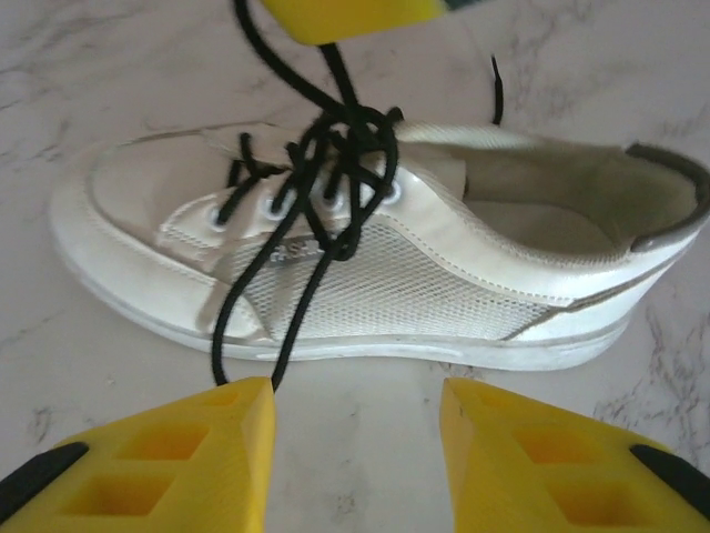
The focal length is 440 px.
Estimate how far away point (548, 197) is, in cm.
17.9
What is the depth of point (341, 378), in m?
0.180
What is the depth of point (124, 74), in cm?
25.1
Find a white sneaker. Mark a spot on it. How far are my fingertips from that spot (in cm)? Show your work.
Where the fingertips would meet: pixel (357, 400), depth: about 9.5 cm
White sneaker: pixel (511, 249), depth: about 13.4 cm
Ahead = object depth - fingertip depth = 13.4 - 9.5 = 3.9 cm
Right of the fingertips: about 4.8 cm
Down from the fingertips: about -3.4 cm
Distance = sqrt(ahead^2 + right^2 + down^2) = sqrt(3.9^2 + 4.8^2 + (-3.4)^2) = 7.1 cm
